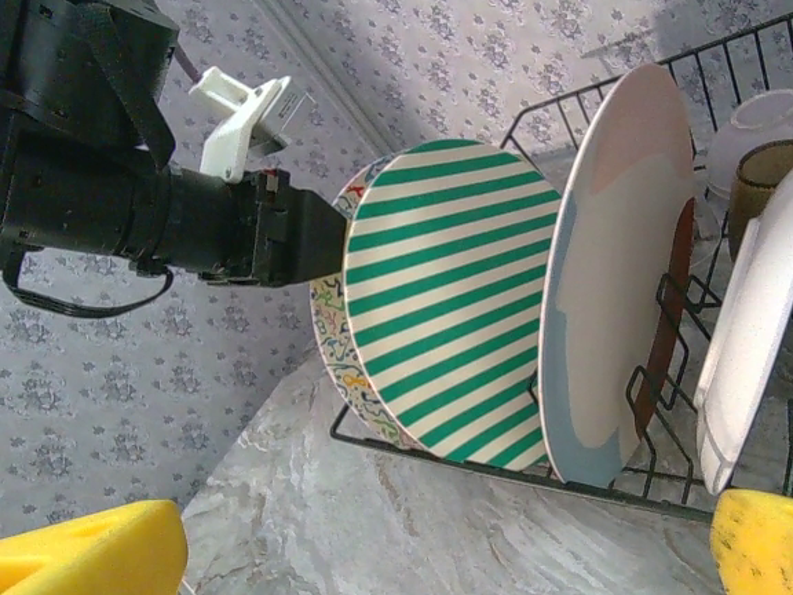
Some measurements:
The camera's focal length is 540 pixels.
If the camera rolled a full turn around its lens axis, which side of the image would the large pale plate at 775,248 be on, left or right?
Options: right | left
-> right
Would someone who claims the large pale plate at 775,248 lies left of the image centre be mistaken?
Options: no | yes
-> yes
